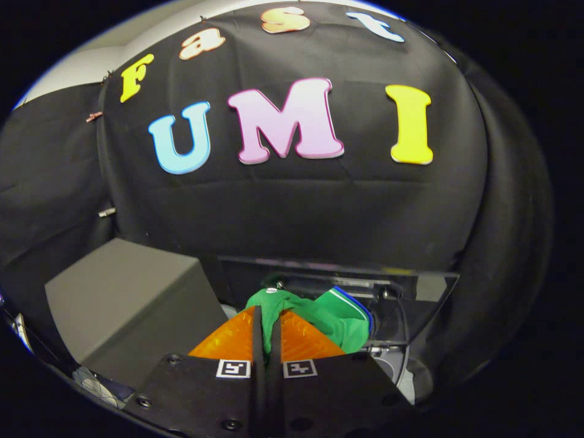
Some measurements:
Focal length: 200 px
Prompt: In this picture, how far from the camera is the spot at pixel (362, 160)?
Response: approx. 56.6 centimetres

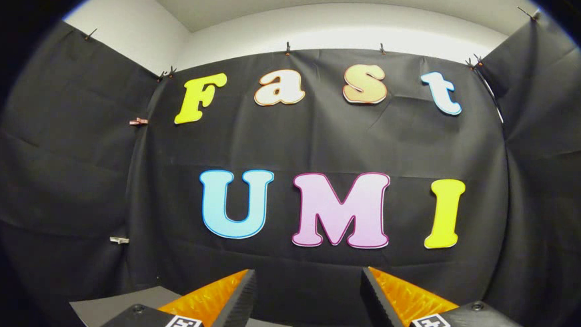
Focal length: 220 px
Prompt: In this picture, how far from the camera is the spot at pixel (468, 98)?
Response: approx. 70.6 centimetres

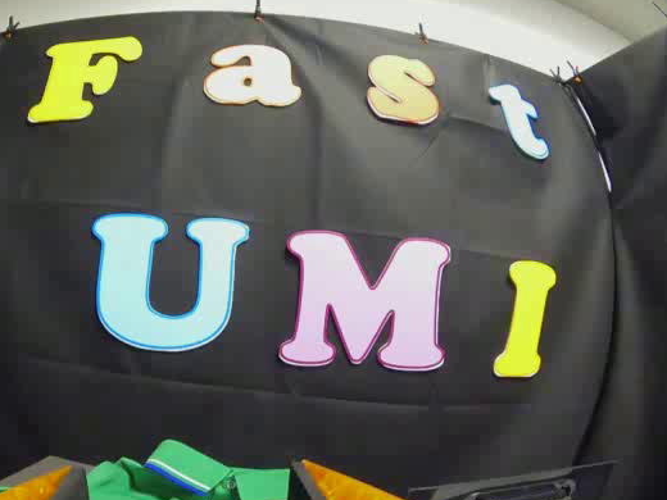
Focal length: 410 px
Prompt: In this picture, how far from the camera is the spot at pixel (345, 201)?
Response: approx. 89.8 centimetres

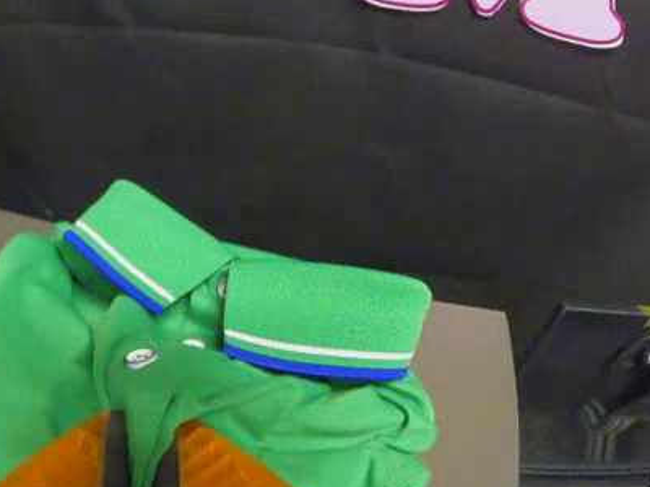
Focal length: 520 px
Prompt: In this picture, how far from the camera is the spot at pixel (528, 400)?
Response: approx. 103.0 centimetres

